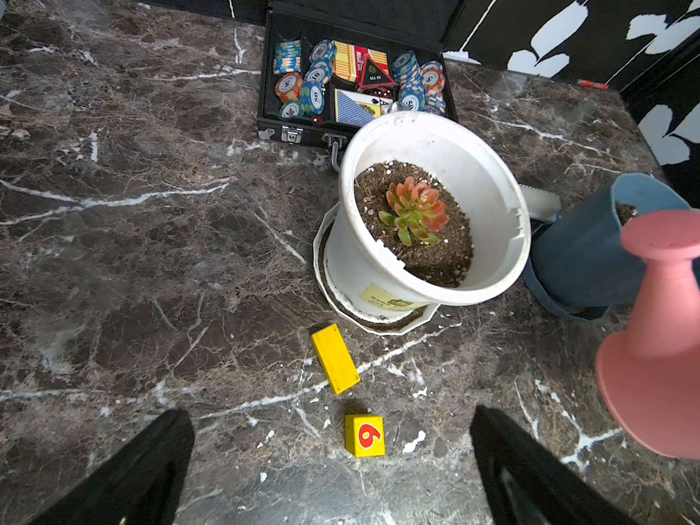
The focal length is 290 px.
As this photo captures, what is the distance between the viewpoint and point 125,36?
0.37 meters

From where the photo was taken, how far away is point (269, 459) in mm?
266

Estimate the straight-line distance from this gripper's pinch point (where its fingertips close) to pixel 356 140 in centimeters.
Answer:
19.6

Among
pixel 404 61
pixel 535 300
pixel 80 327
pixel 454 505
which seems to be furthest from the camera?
pixel 404 61

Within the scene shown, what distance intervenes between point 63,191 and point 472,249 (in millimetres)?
425

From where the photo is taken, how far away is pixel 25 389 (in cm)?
22.9

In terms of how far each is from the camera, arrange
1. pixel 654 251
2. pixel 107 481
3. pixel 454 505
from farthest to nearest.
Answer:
1. pixel 454 505
2. pixel 654 251
3. pixel 107 481

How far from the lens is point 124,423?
9.52 inches

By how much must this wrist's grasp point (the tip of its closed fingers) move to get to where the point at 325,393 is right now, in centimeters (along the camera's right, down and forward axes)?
(-1.9, 7.5, 20.2)

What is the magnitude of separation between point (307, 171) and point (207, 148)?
12.6 cm

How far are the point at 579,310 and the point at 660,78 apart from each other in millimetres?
634

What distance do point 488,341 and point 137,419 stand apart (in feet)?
1.24

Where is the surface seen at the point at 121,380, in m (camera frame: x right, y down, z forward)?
(-0.204, 0.098, 0.251)

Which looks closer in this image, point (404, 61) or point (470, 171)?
point (470, 171)

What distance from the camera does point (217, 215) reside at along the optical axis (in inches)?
12.85

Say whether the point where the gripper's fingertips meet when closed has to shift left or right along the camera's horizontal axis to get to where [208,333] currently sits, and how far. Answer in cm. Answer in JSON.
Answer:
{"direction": "left", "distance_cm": 13.5}

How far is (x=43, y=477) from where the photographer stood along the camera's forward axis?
216 millimetres

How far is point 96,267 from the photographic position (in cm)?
27.3

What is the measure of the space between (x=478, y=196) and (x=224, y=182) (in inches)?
11.14

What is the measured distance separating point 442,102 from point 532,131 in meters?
0.21

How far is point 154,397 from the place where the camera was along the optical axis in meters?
0.25

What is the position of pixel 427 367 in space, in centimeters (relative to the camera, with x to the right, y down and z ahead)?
(8.5, 11.0, 33.9)

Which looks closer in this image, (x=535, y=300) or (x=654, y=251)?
(x=654, y=251)

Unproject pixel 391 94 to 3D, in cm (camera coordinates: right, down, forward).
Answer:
(6.1, -23.7, 44.3)

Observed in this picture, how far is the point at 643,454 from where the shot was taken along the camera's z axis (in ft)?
1.25

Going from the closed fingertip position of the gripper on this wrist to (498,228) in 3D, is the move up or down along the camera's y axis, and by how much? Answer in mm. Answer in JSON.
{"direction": "up", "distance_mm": 77}
